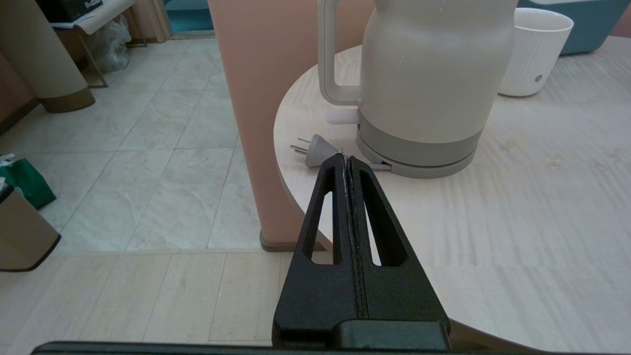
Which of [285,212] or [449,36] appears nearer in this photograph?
[449,36]

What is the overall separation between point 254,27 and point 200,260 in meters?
0.820

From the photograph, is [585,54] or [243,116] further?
[243,116]

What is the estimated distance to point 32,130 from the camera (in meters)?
1.735

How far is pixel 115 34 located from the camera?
215.1cm

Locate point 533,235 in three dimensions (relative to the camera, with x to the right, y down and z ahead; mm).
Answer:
(194, 51, 281)

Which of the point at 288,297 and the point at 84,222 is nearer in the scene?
the point at 288,297

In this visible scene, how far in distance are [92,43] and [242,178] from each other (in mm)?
1529

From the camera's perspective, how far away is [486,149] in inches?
14.50

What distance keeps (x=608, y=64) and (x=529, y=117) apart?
248 mm

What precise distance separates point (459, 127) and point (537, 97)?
0.246 m

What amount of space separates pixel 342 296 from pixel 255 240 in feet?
3.740

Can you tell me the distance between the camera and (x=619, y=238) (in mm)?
276

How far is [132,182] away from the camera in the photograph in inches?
55.59

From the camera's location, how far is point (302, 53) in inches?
26.18

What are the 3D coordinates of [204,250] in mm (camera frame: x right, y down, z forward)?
(-400, 264, 1152)

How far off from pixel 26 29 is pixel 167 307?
1.538 meters

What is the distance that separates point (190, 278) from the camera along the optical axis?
1.078 m

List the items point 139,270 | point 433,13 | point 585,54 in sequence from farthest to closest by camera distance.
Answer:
point 139,270 → point 585,54 → point 433,13

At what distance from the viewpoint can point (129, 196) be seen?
4.433 ft

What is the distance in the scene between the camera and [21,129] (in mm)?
1749

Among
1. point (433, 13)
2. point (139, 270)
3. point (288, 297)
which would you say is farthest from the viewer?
point (139, 270)

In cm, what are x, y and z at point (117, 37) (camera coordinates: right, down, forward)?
(-134.7, -95.0, 216.9)
